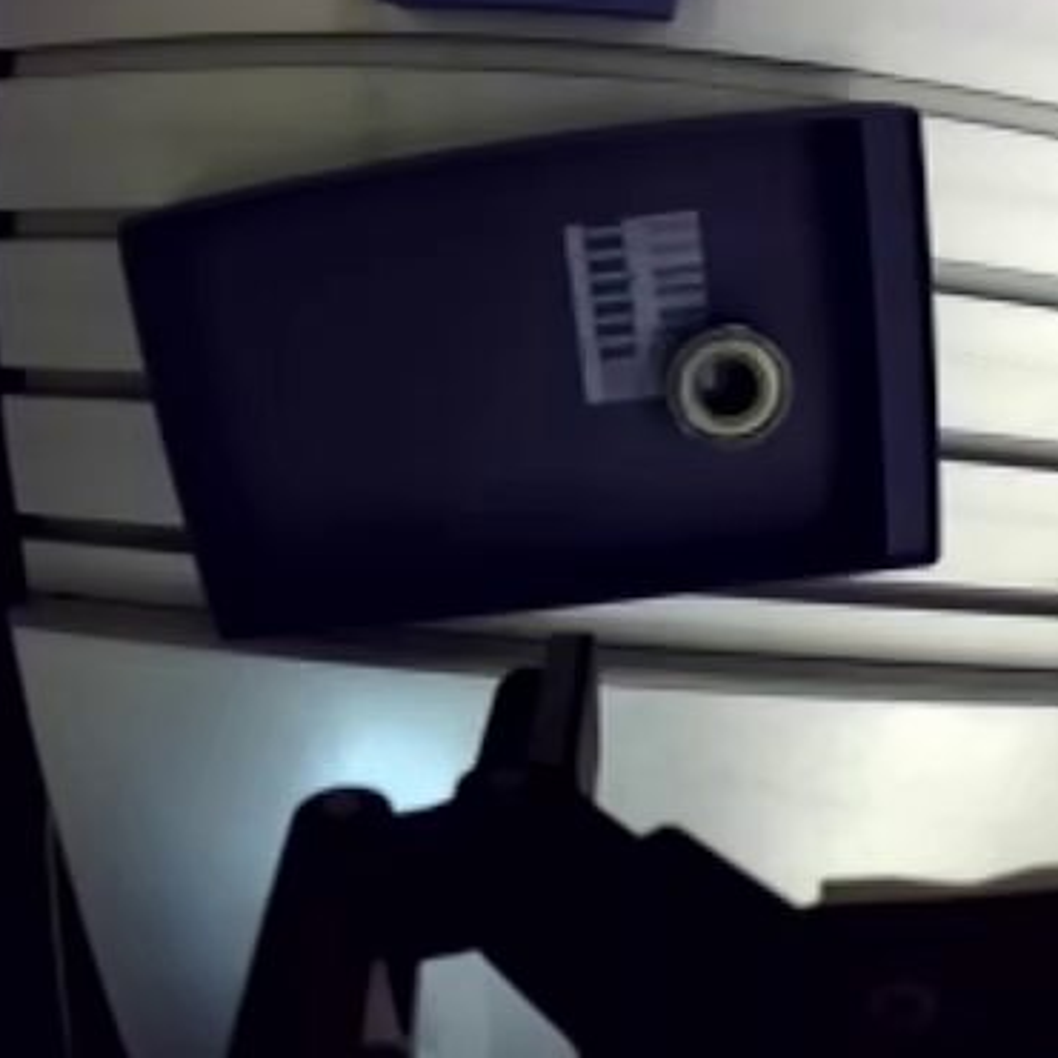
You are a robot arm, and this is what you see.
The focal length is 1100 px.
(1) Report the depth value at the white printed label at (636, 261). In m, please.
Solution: 0.289
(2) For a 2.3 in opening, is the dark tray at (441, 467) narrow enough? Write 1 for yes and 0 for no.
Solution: 0
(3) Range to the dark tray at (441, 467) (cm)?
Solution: 31.1
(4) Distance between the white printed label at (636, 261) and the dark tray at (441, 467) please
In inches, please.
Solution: 3.2
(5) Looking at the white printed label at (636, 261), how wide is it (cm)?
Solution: 3.5
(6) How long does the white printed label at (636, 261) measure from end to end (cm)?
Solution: 4.9
